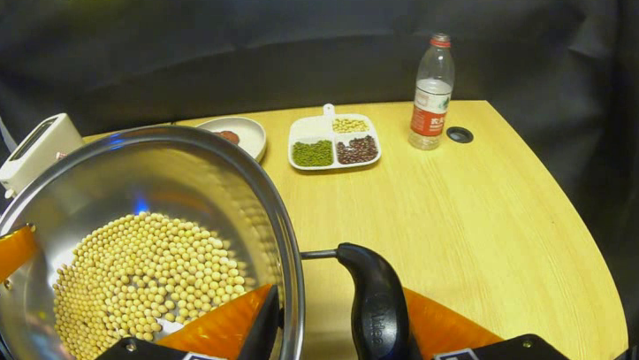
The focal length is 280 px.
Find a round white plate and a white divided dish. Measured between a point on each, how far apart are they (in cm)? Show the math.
Round white plate: at (246, 126), depth ≈ 55.6 cm
White divided dish: at (312, 129), depth ≈ 54.0 cm
Gap across the image ≈ 13.7 cm
Depth gap = 55.6 - 54.0 = 1.6 cm
Distance = √(gap across the image² + depth gap²) = √(13.7² + 1.6²) = 13.8 cm
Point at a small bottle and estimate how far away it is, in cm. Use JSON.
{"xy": [434, 72], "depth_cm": 39.4}
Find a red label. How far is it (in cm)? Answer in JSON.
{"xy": [426, 125], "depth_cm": 45.2}
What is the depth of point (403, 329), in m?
0.089
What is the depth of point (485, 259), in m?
0.307
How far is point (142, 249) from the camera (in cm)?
18.0
